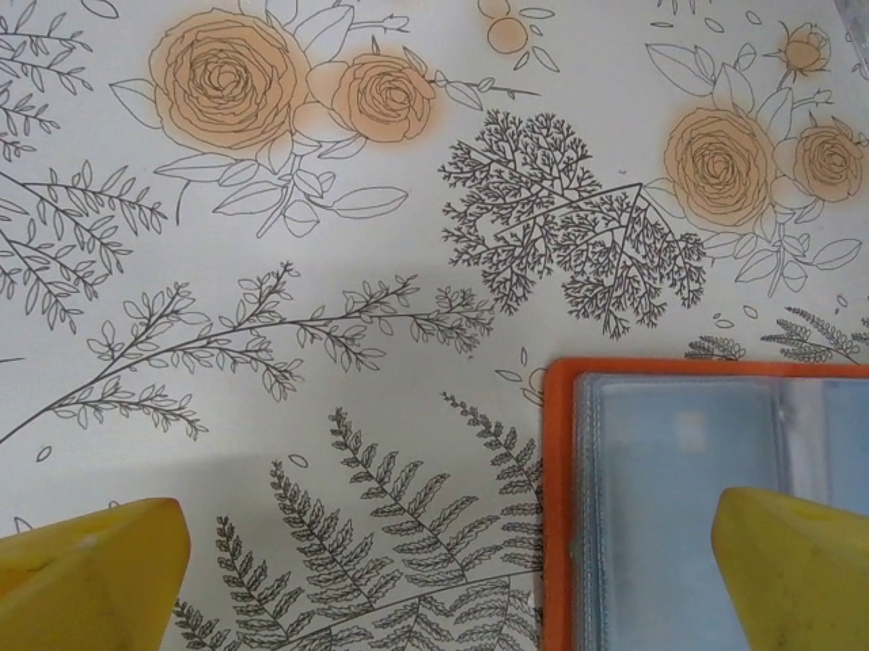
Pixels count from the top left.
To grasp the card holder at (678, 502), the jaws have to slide right.
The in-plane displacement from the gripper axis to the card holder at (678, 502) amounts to 0.06 m to the right and 0.03 m down.
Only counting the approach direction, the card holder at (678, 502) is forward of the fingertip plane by 0.04 m.
